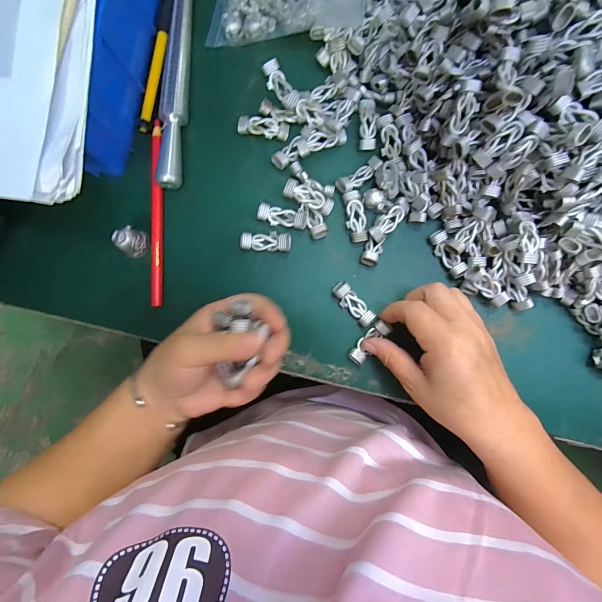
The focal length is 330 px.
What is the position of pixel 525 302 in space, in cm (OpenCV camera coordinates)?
(19.7, 0.1, 28.8)

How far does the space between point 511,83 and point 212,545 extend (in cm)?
35.1

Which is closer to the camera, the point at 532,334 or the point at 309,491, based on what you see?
the point at 309,491

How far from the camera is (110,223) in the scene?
30.2 centimetres

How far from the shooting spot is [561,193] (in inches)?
10.21

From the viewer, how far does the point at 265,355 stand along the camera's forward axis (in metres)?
0.224

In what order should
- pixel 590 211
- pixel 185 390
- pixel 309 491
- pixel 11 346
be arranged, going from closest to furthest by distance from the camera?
pixel 309 491, pixel 185 390, pixel 590 211, pixel 11 346

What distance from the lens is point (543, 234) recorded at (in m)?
0.288

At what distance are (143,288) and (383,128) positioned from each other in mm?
261

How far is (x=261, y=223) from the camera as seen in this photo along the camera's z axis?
300mm

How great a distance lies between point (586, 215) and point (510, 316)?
0.323 ft

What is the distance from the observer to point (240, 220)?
30.0 cm

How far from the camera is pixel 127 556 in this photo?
0.149m

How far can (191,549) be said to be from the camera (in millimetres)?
148

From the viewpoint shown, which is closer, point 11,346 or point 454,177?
point 454,177

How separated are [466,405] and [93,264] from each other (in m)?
0.330

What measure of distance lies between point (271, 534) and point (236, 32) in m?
0.389

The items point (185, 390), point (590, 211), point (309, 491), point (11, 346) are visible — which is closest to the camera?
point (309, 491)

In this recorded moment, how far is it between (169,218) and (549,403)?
38.3cm

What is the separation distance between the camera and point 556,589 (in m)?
0.165

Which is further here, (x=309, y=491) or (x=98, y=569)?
(x=309, y=491)

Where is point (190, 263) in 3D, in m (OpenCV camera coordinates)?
(-0.102, -0.035, 0.301)

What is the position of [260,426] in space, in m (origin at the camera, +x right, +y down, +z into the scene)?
(-0.032, 0.099, 0.257)
